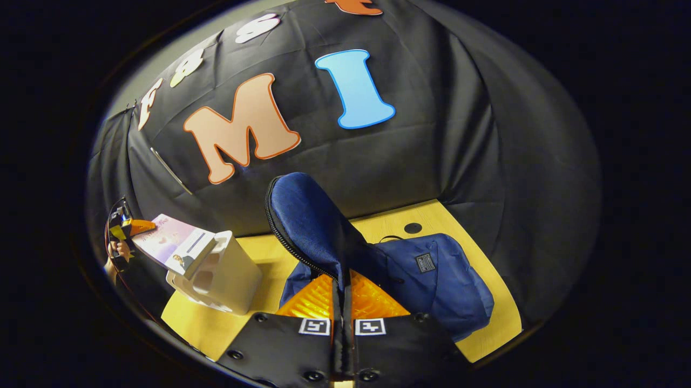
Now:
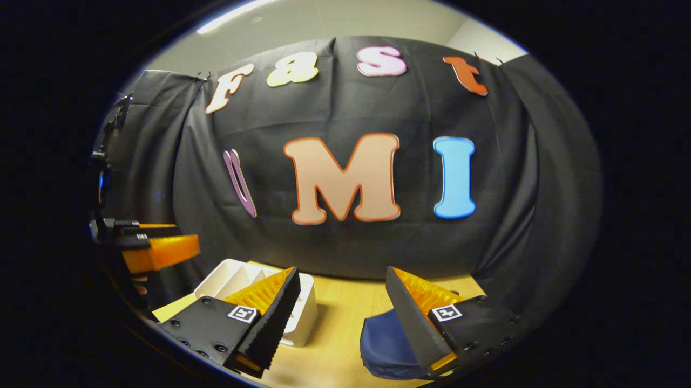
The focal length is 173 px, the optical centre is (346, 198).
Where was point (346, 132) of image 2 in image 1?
[227, 90]
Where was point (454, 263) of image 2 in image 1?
[399, 183]
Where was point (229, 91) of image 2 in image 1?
[149, 106]
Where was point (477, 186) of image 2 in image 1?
[388, 88]
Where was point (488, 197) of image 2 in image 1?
[410, 96]
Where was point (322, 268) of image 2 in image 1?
[263, 222]
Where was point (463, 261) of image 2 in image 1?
[413, 179]
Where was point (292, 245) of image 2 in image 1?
[230, 209]
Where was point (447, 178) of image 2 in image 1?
[342, 88]
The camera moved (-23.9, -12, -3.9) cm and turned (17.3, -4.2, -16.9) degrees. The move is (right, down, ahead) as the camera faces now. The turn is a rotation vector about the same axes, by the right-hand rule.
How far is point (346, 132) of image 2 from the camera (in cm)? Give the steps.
Match in image 1: (227, 90)
Lens distortion: too large to triangulate
Depth by eye ≈ 52.6 cm
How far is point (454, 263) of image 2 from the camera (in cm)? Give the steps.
Match in image 1: (399, 183)
Lens distortion: too large to triangulate
Depth by eye ≈ 53.8 cm
